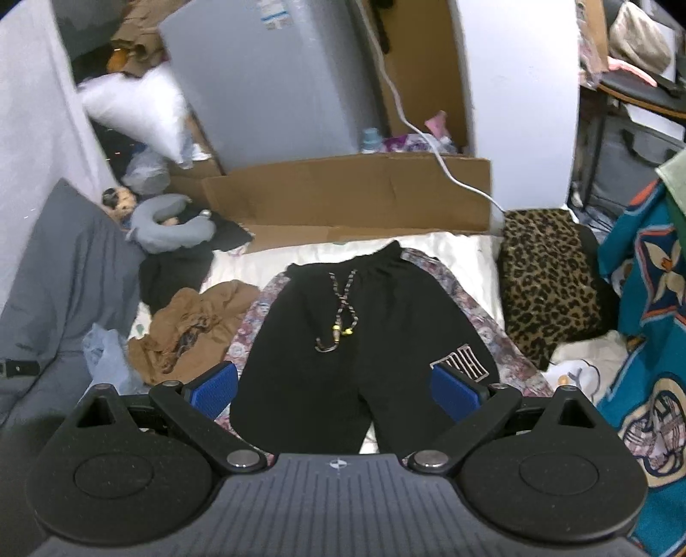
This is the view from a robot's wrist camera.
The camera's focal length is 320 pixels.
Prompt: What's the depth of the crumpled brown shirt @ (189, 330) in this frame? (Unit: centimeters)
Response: 71 centimeters

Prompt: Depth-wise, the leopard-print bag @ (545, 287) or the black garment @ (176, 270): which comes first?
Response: the leopard-print bag

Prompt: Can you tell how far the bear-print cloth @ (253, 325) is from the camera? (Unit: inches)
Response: 29 inches

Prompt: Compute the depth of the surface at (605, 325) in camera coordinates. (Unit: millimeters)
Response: 459 millimeters

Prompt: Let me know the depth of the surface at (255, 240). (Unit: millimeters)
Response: 1010 millimeters

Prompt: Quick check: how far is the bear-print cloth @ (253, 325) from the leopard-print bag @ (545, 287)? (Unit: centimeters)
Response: 64 centimeters

